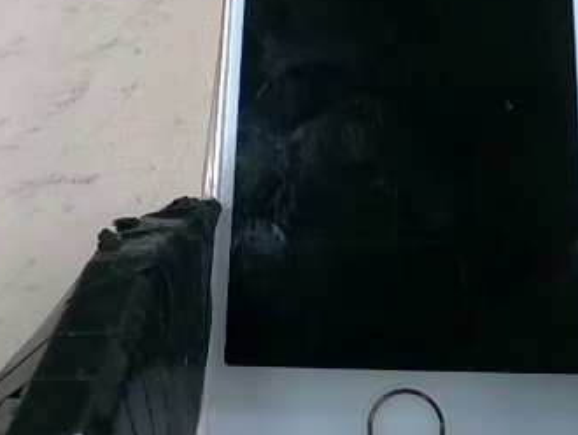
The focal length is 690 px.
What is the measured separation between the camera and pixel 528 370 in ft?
0.31

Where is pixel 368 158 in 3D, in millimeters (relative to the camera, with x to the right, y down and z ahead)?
(12, -9, 101)

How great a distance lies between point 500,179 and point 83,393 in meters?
0.06

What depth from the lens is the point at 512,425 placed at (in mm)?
94

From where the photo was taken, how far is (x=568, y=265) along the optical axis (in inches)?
3.74

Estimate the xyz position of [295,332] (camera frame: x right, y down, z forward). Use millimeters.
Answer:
(1, 16, 100)

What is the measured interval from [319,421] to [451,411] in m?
0.02

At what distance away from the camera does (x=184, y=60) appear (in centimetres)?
11.9

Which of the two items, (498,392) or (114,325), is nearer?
(114,325)

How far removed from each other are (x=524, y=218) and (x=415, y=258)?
17 millimetres

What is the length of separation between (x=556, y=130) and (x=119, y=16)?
0.251 ft

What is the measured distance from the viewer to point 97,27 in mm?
123

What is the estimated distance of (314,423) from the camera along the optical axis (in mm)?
97

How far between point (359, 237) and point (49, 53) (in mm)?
66

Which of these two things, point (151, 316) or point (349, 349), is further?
point (349, 349)

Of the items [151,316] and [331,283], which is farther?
[331,283]

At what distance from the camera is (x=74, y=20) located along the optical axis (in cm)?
12.3

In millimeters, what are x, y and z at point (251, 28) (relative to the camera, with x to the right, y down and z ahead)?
(-6, -30, 108)

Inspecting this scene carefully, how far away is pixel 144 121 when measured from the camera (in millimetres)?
119

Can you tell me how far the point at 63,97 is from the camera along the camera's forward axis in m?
0.12

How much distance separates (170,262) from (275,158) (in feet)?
0.09
